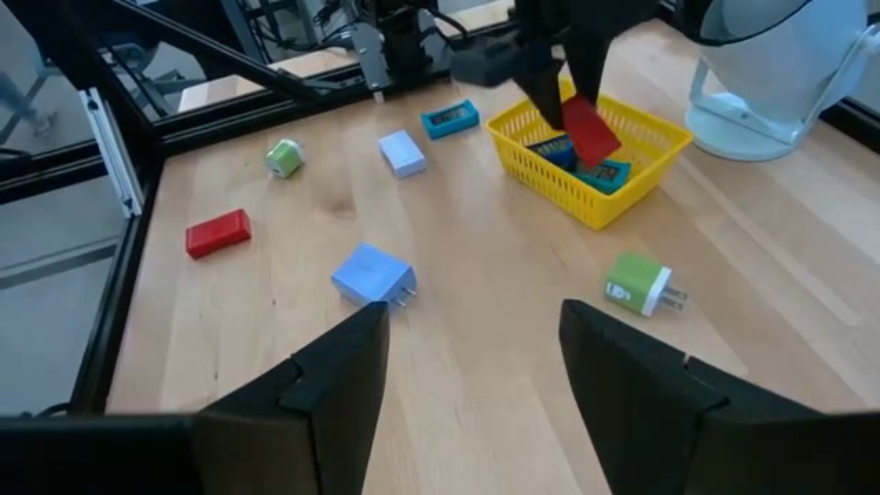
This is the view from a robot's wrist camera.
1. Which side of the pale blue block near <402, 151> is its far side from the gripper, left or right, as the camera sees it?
Left.
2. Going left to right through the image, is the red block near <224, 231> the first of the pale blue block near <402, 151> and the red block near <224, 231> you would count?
Yes.
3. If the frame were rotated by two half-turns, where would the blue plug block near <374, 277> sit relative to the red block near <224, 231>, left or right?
Right.
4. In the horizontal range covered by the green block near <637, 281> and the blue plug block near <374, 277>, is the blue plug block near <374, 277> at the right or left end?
Left.
